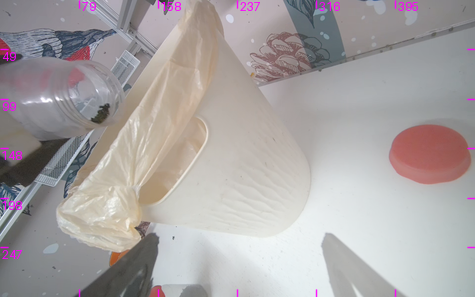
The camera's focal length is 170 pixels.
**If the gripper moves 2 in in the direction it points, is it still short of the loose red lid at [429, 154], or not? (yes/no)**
Yes.

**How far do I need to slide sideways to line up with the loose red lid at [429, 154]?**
9.3 in right.

